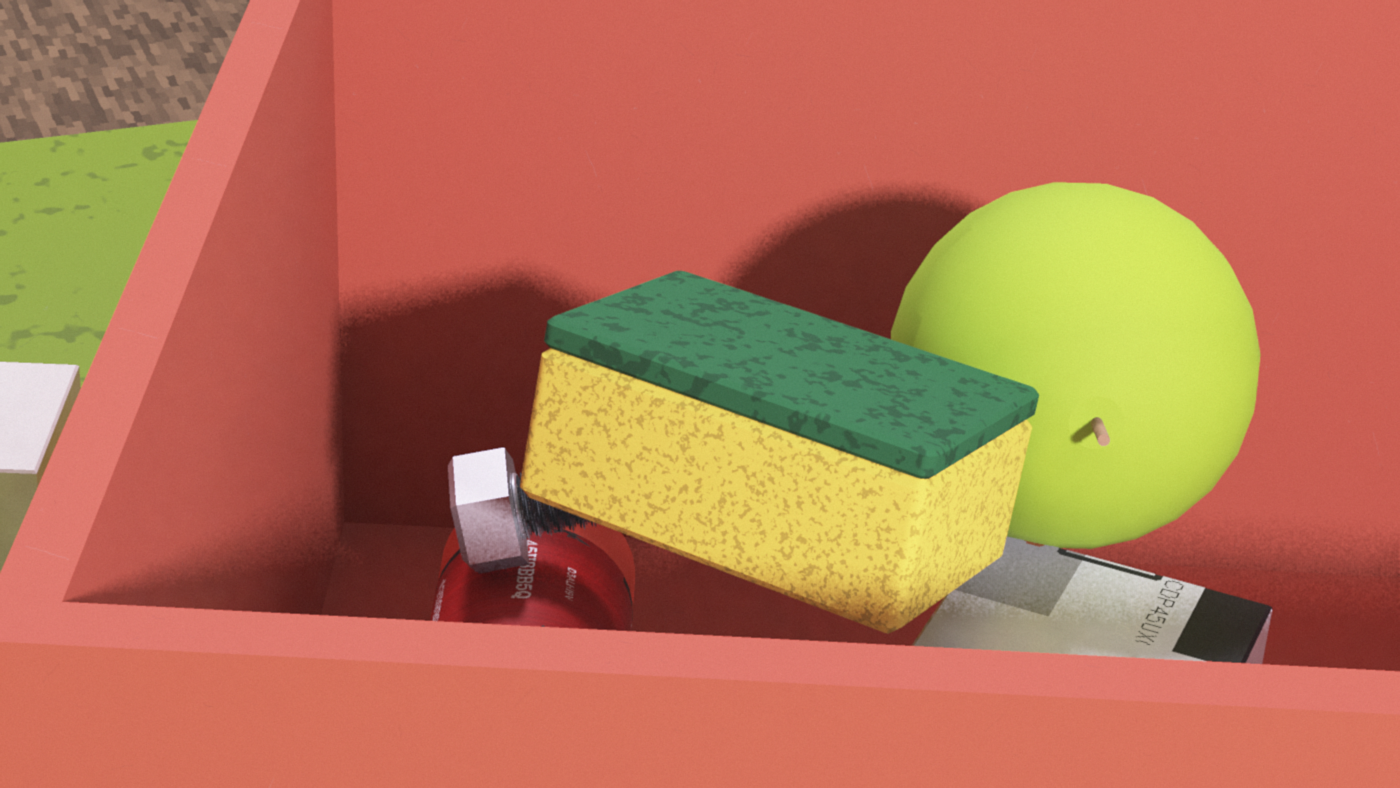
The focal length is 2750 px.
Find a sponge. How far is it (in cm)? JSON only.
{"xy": [778, 445], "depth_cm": 52.2}
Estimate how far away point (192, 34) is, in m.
2.769
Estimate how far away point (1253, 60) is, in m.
0.654
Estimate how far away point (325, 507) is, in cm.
68.7
